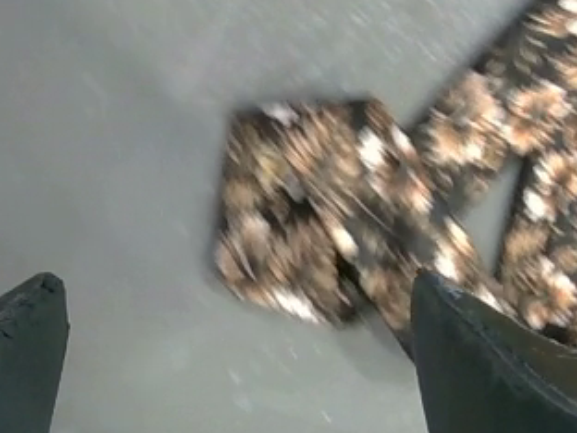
pixel [439, 167] depth value	24.8 cm
pixel [263, 163] depth value	22.5 cm
pixel [54, 345] depth value	13.9 cm
pixel [239, 191] depth value	22.6 cm
